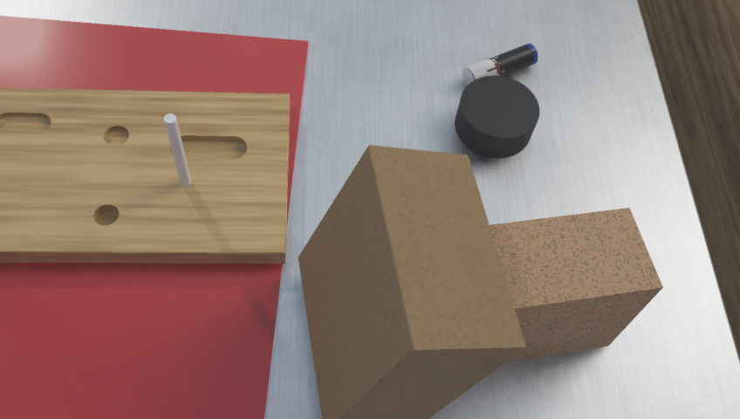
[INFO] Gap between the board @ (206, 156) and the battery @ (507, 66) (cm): 11
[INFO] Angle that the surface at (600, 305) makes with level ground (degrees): 90
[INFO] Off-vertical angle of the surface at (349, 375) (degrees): 18
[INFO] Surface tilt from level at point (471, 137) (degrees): 90
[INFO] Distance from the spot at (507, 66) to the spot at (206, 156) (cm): 20
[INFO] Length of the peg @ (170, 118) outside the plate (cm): 6
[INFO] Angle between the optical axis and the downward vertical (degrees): 32
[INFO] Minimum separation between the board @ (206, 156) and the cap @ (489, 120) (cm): 10
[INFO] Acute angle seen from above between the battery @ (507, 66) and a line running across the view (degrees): 29
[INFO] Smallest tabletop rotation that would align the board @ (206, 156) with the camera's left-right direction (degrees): 2
